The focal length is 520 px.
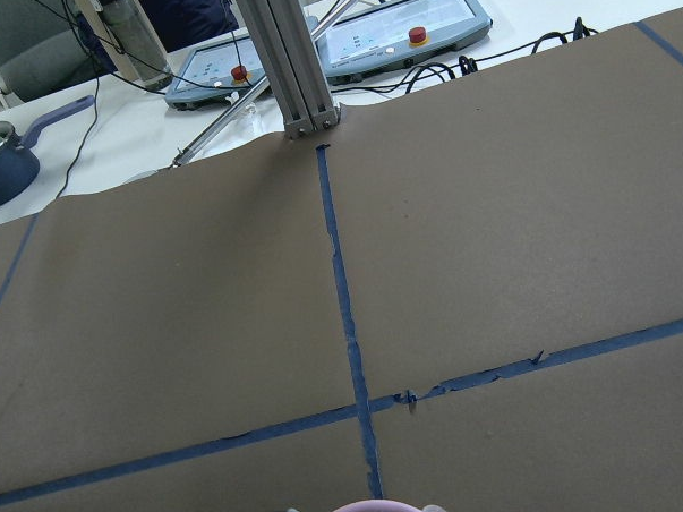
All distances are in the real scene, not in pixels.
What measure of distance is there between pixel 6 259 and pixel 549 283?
0.629 metres

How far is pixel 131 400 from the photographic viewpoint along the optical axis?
0.449 metres

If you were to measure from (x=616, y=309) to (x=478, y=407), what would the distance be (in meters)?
0.126

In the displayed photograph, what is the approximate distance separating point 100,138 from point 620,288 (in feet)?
3.209

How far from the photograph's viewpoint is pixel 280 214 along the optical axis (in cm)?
56.0

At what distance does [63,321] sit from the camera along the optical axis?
0.544 m

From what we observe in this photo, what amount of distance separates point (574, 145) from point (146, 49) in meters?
0.921

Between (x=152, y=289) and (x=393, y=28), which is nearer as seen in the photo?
(x=152, y=289)

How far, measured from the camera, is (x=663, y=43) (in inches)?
22.50

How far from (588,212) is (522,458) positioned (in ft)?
0.732

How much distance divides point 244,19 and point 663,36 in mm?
461

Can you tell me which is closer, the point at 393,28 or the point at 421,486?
the point at 421,486

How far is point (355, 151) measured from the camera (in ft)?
1.957

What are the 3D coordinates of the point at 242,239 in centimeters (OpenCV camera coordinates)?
(-10.3, -1.7, 55.0)

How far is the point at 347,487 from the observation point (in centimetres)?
34.8

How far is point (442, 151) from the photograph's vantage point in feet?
1.816

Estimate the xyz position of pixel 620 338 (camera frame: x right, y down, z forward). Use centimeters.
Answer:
(19.4, 5.7, 36.3)

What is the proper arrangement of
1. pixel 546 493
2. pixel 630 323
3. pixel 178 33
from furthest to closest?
pixel 178 33, pixel 630 323, pixel 546 493

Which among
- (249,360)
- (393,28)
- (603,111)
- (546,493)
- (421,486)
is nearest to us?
(546,493)

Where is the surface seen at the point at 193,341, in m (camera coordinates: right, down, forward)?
(-0.134, 0.077, 0.474)

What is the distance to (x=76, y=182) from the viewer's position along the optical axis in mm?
947

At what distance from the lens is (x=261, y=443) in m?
0.387

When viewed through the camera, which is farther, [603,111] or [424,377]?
[603,111]
